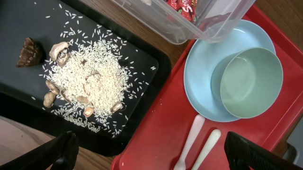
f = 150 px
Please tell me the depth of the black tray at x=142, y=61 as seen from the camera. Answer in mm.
The camera is 261mm from the black tray at x=142, y=61.

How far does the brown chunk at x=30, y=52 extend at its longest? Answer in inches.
1.4in or so.

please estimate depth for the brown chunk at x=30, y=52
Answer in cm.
That's 20.7cm.

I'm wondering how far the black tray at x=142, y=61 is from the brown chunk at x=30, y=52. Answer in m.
They're about 0.159m apart.

